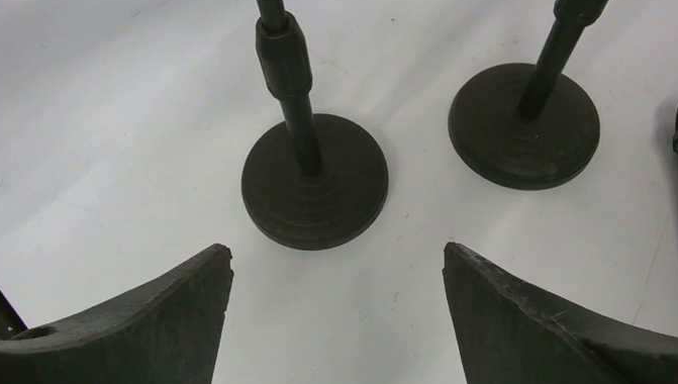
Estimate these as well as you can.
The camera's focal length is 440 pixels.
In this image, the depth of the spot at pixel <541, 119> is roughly 0.32 metres.
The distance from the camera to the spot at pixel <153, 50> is 0.41 metres.
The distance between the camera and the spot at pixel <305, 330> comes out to 0.28 metres.
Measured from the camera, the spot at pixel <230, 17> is 0.42 metres away.
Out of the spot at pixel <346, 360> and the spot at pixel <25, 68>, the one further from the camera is the spot at pixel <25, 68>.
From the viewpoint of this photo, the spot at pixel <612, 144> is 0.33 metres away.
